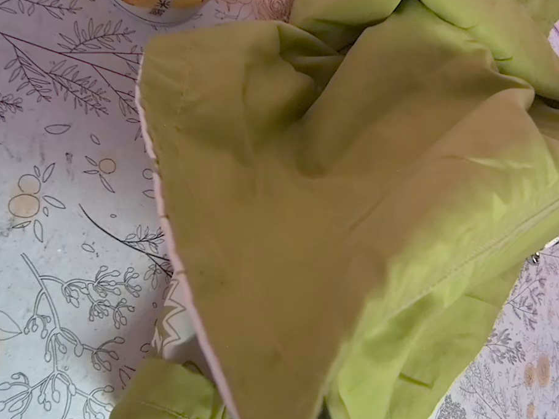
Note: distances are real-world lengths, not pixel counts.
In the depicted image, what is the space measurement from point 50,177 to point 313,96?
163 mm

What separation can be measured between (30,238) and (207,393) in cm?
11.6

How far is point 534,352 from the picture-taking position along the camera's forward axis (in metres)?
0.527

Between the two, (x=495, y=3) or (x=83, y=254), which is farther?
(x=495, y=3)

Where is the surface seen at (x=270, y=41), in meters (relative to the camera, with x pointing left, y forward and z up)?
(0.005, 0.254, 0.100)

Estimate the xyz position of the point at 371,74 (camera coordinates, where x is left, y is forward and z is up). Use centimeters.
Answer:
(-6.1, 26.3, 8.4)

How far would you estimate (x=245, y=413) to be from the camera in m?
0.083

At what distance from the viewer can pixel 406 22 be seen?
10.53 inches

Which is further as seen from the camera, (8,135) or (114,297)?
(114,297)

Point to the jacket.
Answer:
(361, 201)

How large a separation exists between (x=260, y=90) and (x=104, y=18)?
3.72 inches

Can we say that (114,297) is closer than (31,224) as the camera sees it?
No

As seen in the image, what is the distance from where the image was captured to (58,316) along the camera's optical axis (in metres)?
0.218

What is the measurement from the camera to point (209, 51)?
226 mm

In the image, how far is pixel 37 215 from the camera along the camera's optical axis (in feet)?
0.693

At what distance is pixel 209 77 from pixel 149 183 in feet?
0.222

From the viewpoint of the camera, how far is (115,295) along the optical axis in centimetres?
23.3

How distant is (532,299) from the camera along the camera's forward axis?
529mm
